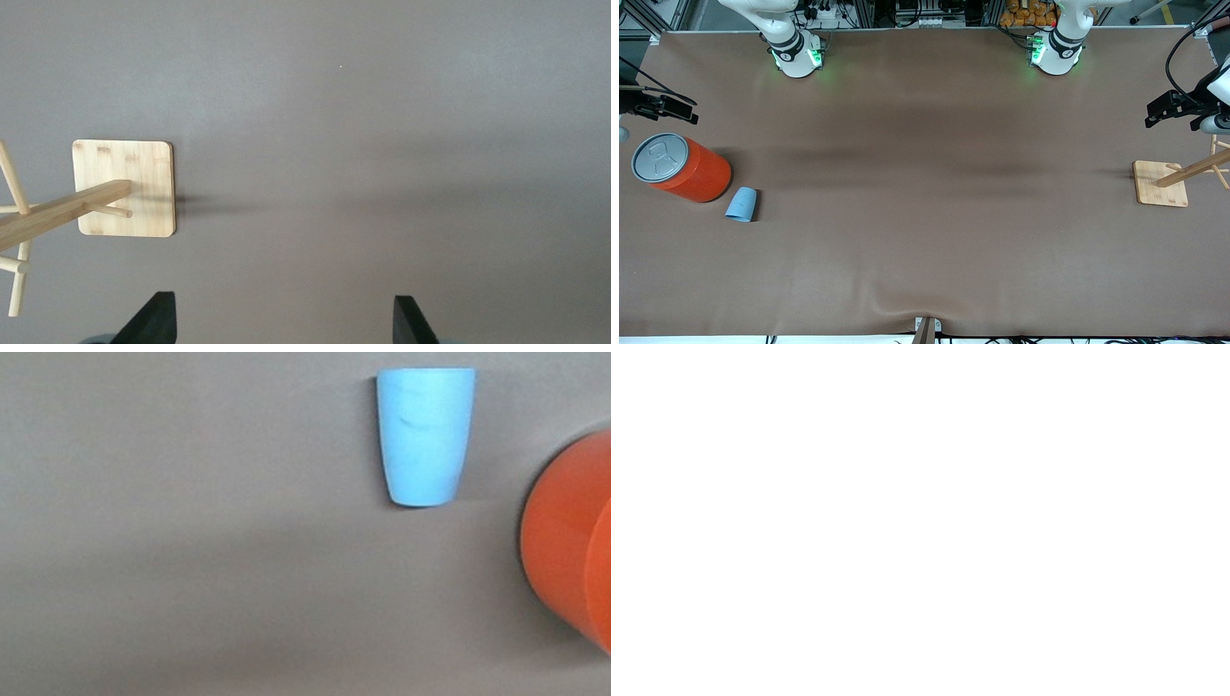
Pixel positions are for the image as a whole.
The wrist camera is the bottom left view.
real length of the cup at x=426, y=435 = 11 cm
the cup at x=426, y=435 width (real) = 7 cm
